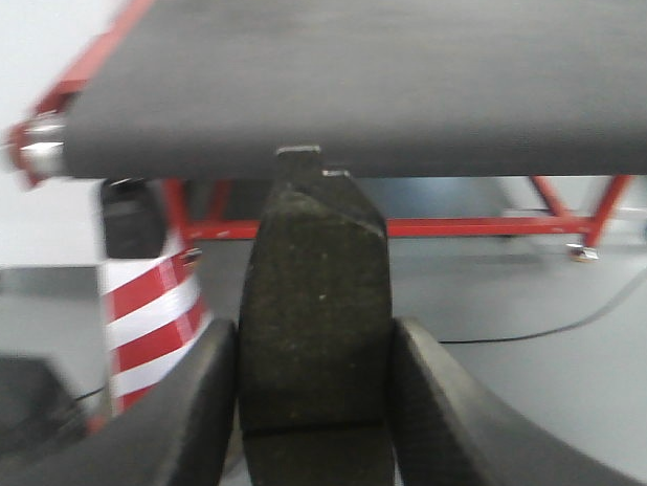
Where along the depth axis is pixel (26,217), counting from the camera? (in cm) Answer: Depth: 141.8 cm.
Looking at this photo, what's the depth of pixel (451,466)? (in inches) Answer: I'd say 3.1 in.
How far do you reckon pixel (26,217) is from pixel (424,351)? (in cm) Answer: My estimate is 156.2 cm.
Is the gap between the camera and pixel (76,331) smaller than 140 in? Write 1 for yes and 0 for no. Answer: 1
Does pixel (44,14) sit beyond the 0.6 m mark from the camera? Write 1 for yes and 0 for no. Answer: 1
